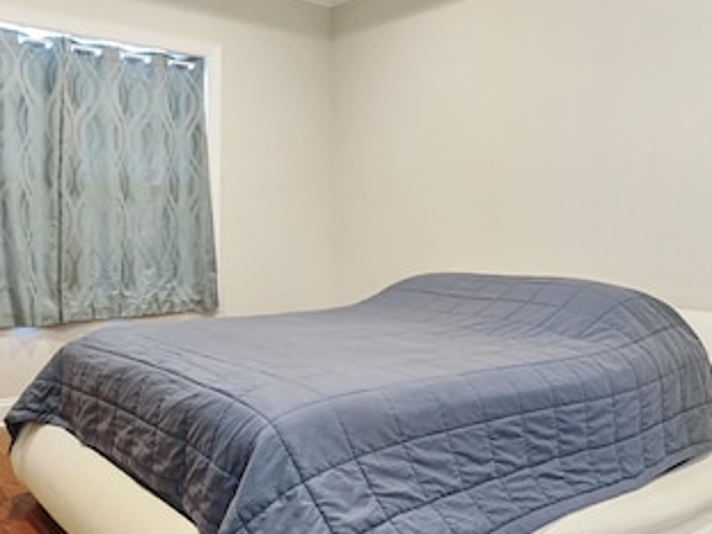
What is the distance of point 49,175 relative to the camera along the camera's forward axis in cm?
335

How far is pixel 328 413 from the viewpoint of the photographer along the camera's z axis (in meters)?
1.50

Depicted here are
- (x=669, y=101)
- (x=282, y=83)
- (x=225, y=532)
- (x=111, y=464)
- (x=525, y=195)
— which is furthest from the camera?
(x=282, y=83)

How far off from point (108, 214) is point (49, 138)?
50 cm

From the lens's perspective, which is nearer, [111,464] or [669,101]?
[111,464]

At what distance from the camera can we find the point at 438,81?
385cm

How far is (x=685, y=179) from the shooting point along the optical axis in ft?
9.43

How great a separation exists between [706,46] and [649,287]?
1017 millimetres

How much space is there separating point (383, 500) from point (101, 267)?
259 centimetres

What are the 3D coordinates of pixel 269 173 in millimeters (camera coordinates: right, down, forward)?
(-565, -610, 4271)

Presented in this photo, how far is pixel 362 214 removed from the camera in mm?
4392

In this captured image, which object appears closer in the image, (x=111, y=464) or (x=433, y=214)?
(x=111, y=464)

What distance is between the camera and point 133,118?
143 inches

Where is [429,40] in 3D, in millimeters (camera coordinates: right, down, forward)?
(423, -1335, 3882)

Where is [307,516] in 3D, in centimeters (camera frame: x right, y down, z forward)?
(-10, 47, 136)

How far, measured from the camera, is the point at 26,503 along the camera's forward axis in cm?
245

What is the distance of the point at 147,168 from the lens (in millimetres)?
3709

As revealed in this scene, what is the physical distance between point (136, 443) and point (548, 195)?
2304 mm

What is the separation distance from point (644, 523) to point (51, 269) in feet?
9.23

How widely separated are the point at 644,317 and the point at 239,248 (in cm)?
243

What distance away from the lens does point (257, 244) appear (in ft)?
14.0

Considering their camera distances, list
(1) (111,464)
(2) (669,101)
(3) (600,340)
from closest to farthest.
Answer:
(1) (111,464), (3) (600,340), (2) (669,101)
